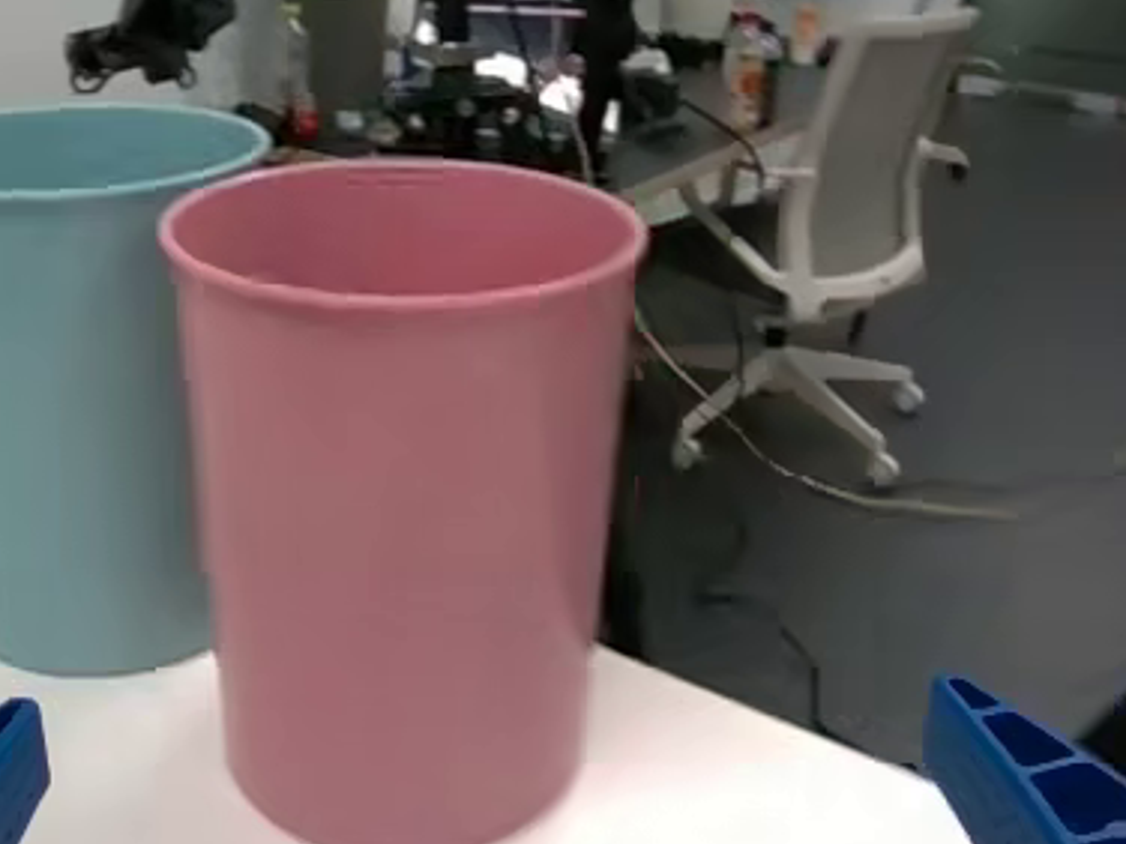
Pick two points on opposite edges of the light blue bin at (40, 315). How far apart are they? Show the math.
Physical size ≈ 26.3 cm
Opposite edges: (67, 106), (67, 671)
Size in the image = 671 - 106 = 565 px
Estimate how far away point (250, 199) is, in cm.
43.9
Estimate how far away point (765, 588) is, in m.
2.088
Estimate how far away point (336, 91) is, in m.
2.057
